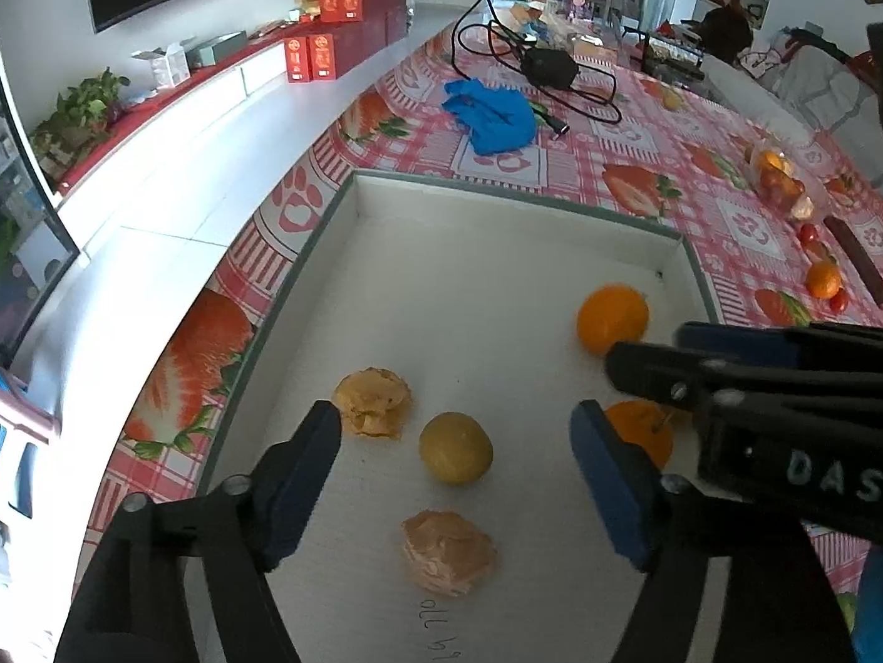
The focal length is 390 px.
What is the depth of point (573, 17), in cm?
89.2
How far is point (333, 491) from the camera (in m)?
0.13
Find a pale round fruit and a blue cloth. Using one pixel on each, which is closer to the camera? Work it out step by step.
Pale round fruit: pixel (455, 447), depth: about 13.0 cm
Blue cloth: pixel (500, 121), depth: about 32.5 cm
Depths: 13.0 < 32.5
Closer: pale round fruit
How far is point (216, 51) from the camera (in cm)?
123.7
